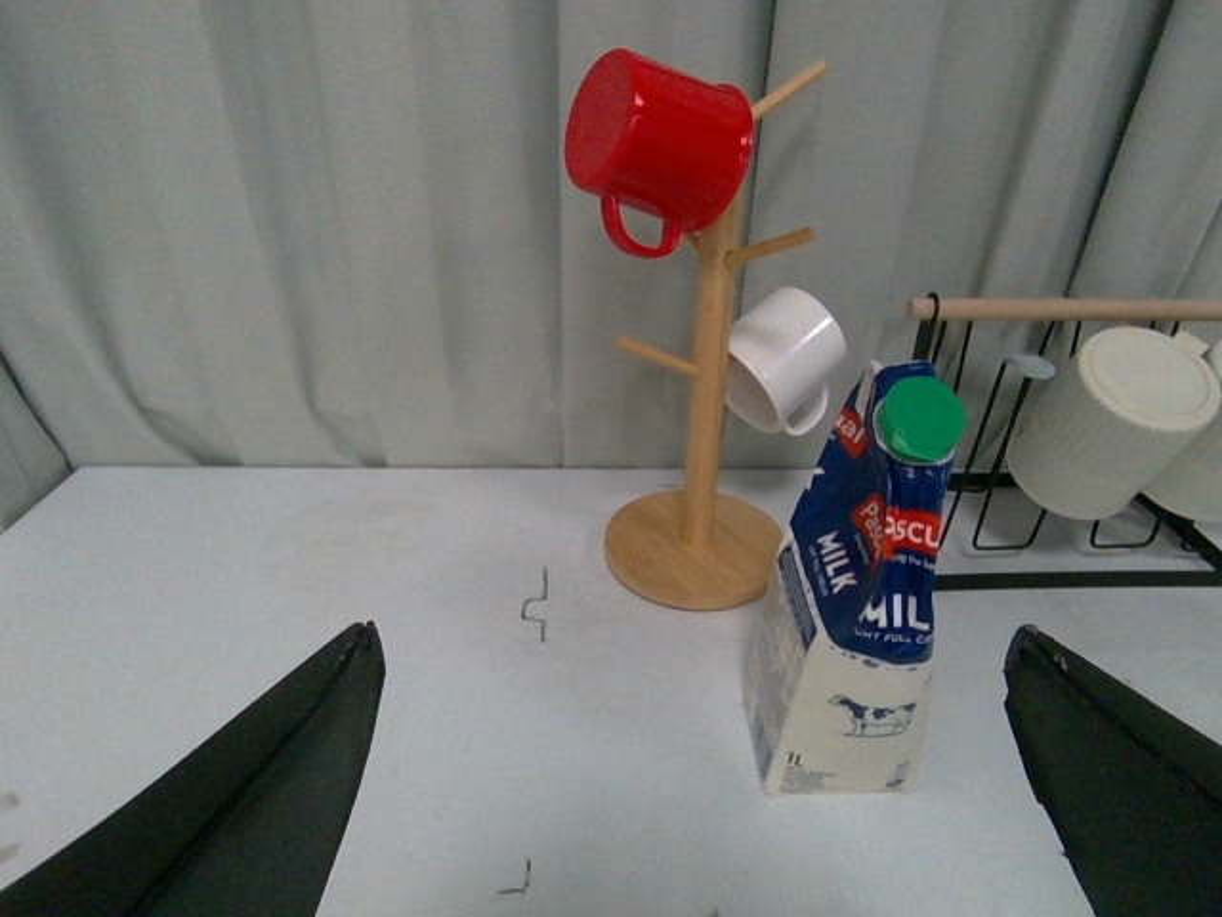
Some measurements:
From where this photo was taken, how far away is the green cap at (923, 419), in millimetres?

About 266 millimetres from the camera.

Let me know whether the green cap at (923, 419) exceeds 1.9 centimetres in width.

Yes.

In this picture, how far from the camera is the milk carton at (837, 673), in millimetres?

Roughly 303 millimetres from the viewpoint.

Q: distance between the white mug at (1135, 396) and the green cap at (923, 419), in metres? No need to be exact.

It's about 0.22 metres.

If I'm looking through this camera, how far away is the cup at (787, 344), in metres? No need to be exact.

Depth: 0.45 metres.

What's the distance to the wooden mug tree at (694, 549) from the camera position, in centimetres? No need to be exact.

I'd say 51 centimetres.

